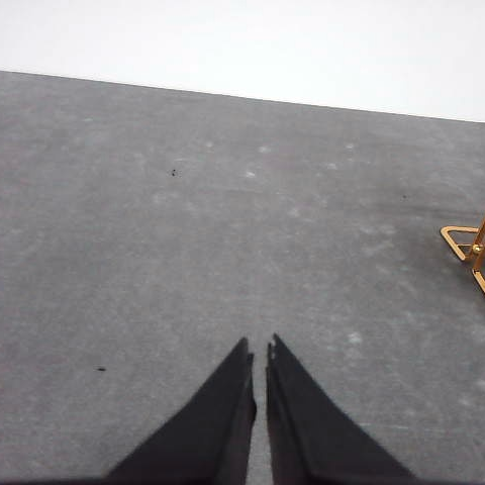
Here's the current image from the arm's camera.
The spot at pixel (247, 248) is 0 mm above the table.
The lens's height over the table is 203 mm.
